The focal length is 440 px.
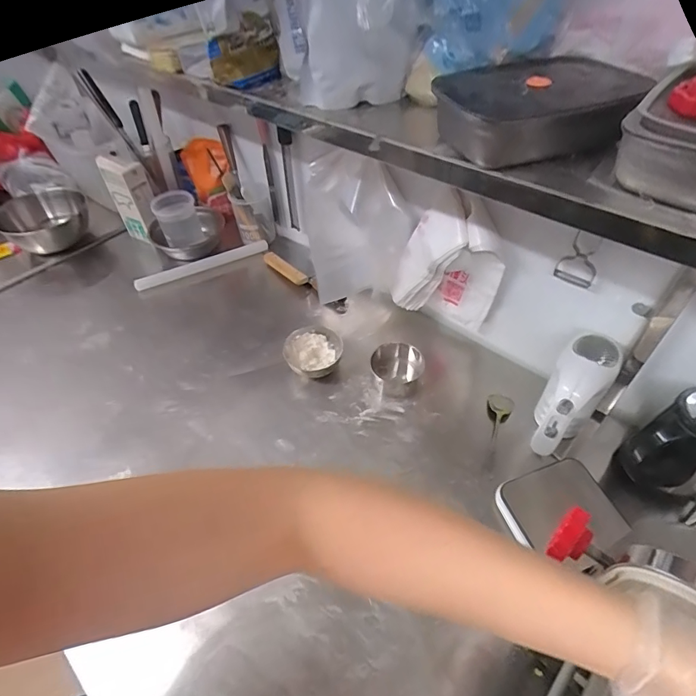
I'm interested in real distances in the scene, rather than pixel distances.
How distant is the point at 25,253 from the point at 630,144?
1.336 m

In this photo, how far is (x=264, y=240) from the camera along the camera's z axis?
3.620 feet

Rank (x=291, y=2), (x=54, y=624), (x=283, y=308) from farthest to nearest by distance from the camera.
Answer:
(x=283, y=308) > (x=291, y=2) > (x=54, y=624)

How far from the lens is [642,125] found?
0.344 meters

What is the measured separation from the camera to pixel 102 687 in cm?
53.8

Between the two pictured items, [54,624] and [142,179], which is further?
[142,179]

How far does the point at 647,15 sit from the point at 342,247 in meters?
0.541

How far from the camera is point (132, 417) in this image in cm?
82.3

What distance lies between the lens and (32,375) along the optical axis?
90.9 centimetres

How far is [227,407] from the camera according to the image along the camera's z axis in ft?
2.711

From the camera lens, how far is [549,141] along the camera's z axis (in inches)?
15.73

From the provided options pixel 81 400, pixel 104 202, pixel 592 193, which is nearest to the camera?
pixel 592 193

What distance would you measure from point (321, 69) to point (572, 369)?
508mm

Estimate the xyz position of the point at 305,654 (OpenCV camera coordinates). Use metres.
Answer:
(-0.053, 0.383, 0.549)

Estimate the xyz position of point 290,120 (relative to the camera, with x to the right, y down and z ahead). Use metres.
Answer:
(-0.080, -0.316, 0.610)

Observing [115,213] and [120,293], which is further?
[115,213]

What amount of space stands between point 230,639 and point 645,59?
801 mm

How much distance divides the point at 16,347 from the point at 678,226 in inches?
46.19

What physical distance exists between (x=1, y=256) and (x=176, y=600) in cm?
132.3

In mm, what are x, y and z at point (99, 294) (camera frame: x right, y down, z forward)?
(-631, -135, 1112)

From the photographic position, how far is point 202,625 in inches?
22.47

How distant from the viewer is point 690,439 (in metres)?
0.564

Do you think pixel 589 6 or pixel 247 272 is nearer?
pixel 589 6
